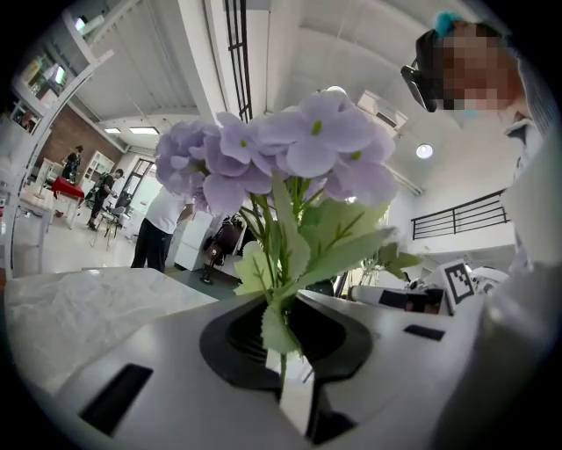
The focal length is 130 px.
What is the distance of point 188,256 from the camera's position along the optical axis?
8.604 ft

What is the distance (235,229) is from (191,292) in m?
2.17

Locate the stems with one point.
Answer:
[283,338]

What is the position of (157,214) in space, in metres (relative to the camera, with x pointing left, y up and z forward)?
(1.288, 0.101, 1.091)

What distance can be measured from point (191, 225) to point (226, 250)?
1100 mm

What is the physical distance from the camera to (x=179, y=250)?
2648 mm

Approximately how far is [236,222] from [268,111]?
402.5 centimetres

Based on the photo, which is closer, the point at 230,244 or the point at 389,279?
the point at 230,244

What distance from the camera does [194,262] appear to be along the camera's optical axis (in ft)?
8.53

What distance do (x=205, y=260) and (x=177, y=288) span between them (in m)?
2.96

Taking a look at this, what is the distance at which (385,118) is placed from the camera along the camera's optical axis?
233.7cm

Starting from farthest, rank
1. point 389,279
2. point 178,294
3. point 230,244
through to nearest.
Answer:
1. point 389,279
2. point 230,244
3. point 178,294

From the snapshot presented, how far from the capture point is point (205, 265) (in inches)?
120.03

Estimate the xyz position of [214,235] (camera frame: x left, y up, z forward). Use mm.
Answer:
(1575, -271, 2951)

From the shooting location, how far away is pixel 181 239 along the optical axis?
2690mm

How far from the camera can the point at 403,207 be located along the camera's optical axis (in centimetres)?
409.6

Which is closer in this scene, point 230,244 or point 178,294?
point 178,294

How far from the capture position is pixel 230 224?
8.347ft
